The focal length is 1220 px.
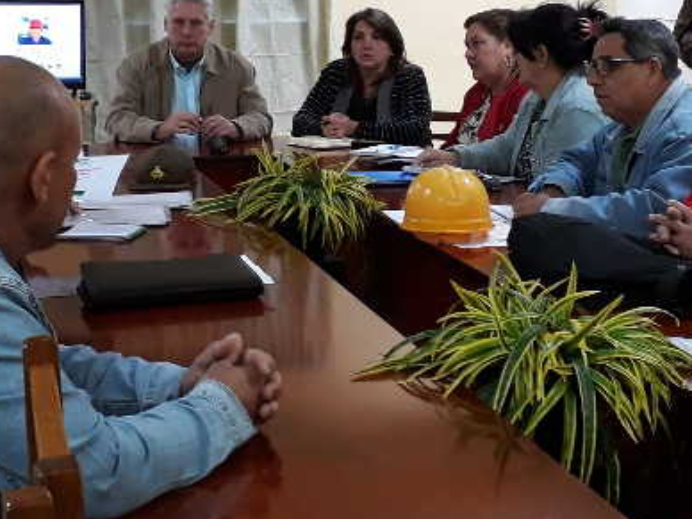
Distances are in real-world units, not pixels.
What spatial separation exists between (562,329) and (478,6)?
4683 millimetres

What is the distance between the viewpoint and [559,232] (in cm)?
206

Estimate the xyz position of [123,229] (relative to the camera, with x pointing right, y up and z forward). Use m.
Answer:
(-0.46, 0.06, 2.55)

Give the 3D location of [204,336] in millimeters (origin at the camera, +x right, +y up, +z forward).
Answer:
(-207, -111, 1796)

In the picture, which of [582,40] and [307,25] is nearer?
[582,40]

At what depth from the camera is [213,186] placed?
330 centimetres

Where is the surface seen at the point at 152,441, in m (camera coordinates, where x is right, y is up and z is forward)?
(-0.19, -0.18, 1.23)

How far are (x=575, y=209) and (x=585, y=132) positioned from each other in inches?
29.3

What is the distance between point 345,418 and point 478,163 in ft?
8.18

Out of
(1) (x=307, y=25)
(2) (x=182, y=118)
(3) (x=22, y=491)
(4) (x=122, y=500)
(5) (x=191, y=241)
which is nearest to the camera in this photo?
(3) (x=22, y=491)

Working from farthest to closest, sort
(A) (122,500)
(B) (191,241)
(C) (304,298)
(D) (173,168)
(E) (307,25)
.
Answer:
(E) (307,25)
(D) (173,168)
(B) (191,241)
(C) (304,298)
(A) (122,500)

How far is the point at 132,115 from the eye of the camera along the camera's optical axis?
451 cm

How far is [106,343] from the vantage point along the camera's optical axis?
1763 millimetres

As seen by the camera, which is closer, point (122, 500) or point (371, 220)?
point (122, 500)

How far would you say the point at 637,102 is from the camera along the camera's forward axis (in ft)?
9.75

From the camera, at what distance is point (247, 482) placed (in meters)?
1.28

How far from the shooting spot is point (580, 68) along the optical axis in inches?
139

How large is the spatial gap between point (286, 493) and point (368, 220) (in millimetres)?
1708

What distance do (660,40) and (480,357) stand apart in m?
1.58

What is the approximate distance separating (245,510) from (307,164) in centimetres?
172

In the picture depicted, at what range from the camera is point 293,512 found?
1.21m

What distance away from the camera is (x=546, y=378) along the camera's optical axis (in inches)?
62.3

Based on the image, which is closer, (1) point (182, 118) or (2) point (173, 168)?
(2) point (173, 168)
